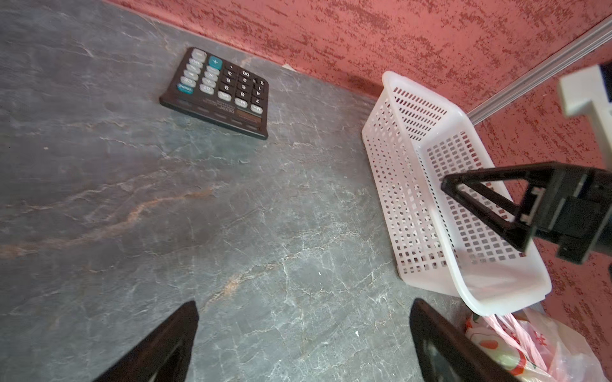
### If x were measured rightward from the left edge, which of the plastic bag seen at <536, 348> and the image centre would have the higher x, the centre or the object?
the object

### If you stood opposite the camera facing the lens, which side is the plastic bag seen at <536, 348> on, right or left?
left

